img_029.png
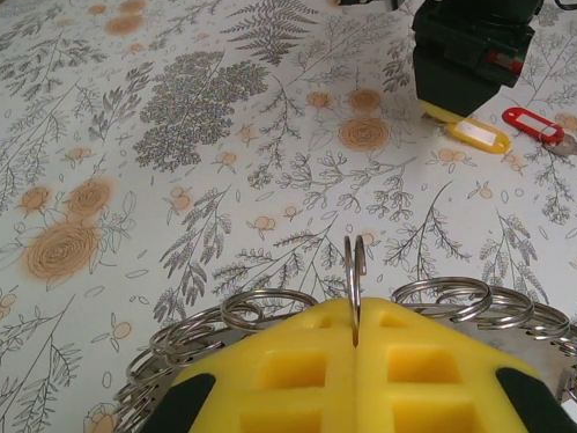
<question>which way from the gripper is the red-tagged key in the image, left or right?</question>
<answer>right</answer>
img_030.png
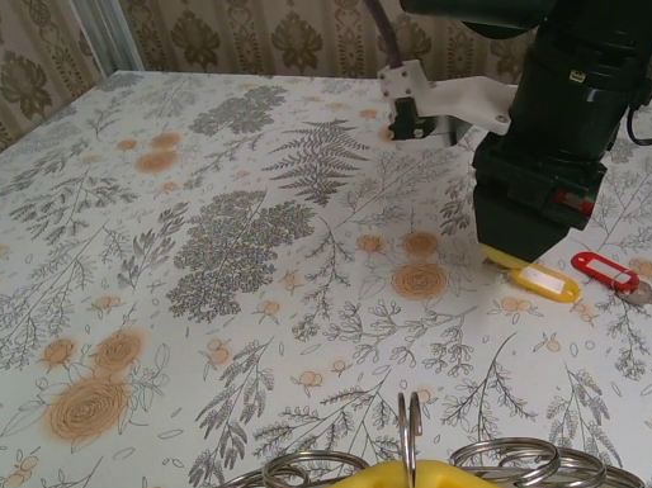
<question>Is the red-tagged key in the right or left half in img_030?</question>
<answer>right</answer>
